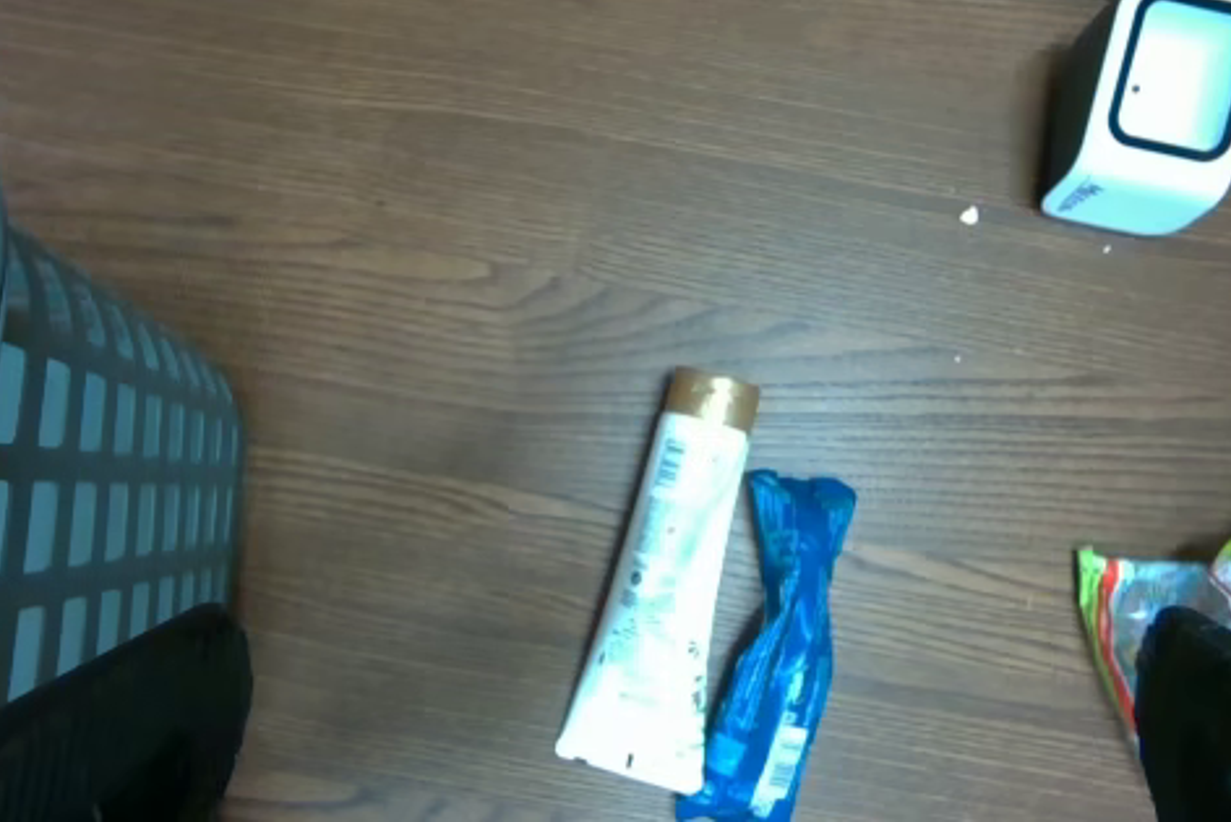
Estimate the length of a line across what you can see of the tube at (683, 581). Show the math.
Actual size: about 21.0 cm
Edge pixels: (626, 773), (743, 384)
Size in pixels = sqrt((743 - 626)^2 + (773 - 384)^2) = 406 px
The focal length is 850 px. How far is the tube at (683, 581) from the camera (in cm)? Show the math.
Depth = focal length * actual size / size in pixels = 850 * 21.0 / 406 = 44.0 cm
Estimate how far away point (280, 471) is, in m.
0.46
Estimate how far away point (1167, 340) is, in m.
0.51
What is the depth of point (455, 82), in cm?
50.5
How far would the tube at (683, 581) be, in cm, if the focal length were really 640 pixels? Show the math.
Depth = focal length * actual size / size in pixels = 640 * 21.0 / 406 = 33.1 cm
